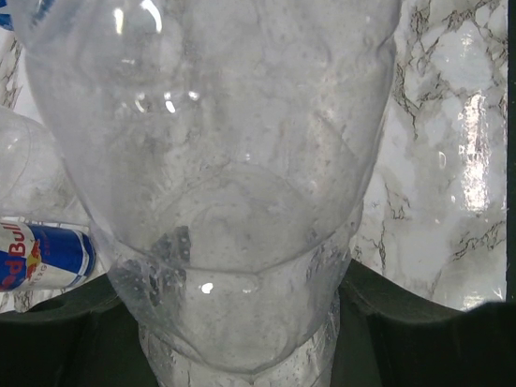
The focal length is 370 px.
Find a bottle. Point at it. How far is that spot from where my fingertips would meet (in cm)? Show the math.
Where the fingertips would meet: pixel (248, 237), depth: about 14.9 cm
Bottle: pixel (14, 176), depth: about 20.8 cm
Ahead = object depth - fingertip depth = 20.8 - 14.9 = 5.9 cm
Right of the fingertips: about -13.6 cm
Down from the fingertips: about -2.7 cm
Distance = sqrt(ahead^2 + right^2 + down^2) = sqrt(5.9^2 + (-13.6)^2 + (-2.7)^2) = 15.1 cm
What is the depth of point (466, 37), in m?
0.28
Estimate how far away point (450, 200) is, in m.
0.26
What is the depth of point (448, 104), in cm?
27.2
